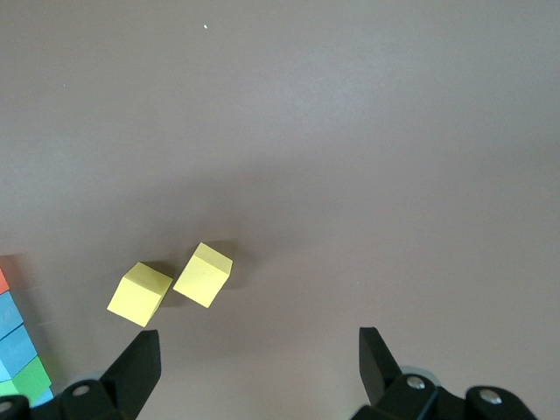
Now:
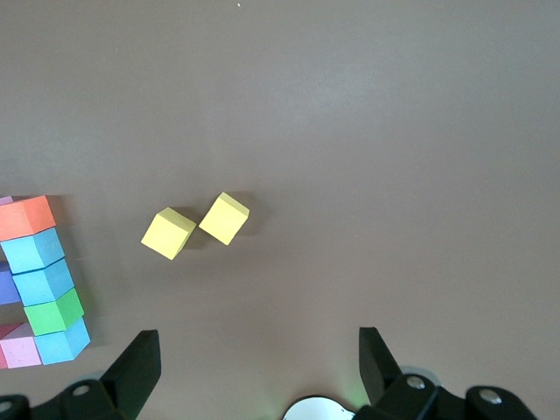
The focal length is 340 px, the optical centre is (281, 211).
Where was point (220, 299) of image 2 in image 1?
[206, 359]
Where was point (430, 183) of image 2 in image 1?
[439, 220]
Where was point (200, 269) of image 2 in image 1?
[181, 328]
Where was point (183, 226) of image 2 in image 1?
[155, 288]
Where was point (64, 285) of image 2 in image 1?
[24, 357]
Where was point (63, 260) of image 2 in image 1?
[21, 327]
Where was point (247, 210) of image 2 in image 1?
[229, 263]
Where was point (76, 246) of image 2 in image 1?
[36, 310]
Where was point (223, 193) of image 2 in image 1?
[201, 245]
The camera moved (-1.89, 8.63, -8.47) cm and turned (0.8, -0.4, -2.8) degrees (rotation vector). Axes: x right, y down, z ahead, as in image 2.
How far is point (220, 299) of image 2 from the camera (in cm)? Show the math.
Same point in image 1: (206, 359)
Lens distortion: small
With the camera's turn undone = (206, 359) rotated by (-0.8, 0.4, 2.8) degrees = (201, 361)
Shift in y = 361 - 299 = 62 px
Pixels from centre = 361 - 211 = 150 px
Depth = (focal length × move down - pixels from centre × move ahead) / shift = (340 × 8.63 - 150 × (-8.47)) / 62 = (2934.2 - (-1270.5)) / 62 = 4204.7 / 62 = 67.8 cm
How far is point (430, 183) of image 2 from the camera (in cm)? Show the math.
Same point in image 1: (439, 220)
Lens distortion: small
With the camera's turn undone = (439, 220) rotated by (-0.8, 0.4, 2.8) degrees = (441, 233)
Shift in y = 233 - 183 = 50 px
Pixels from centre = 233 - 211 = 22 px
Depth = (focal length × move down - pixels from centre × move ahead) / shift = (340 × 8.63 - 22 × (-8.47)) / 50 = (2934.2 - (-186.34)) / 50 = 3120.54 / 50 = 62.4 cm
